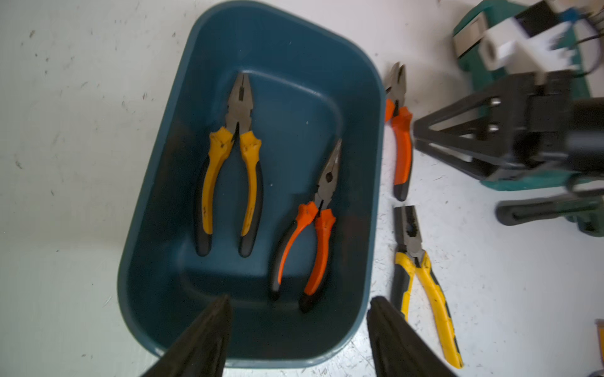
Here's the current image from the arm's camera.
- closer to viewer the point at x=501, y=278 vs the point at x=354, y=159: The point at x=354, y=159.
- the point at x=486, y=24 camera distance: 27.9 cm.
- nearer of the point at x=211, y=189 and the point at x=165, y=122: The point at x=165, y=122.
- the point at x=146, y=66 distance from viewpoint: 20.1 cm.
- camera range to the point at x=371, y=63: 19.2 cm.
- measured distance the point at x=354, y=159 to the point at x=165, y=122: 15.9 cm.
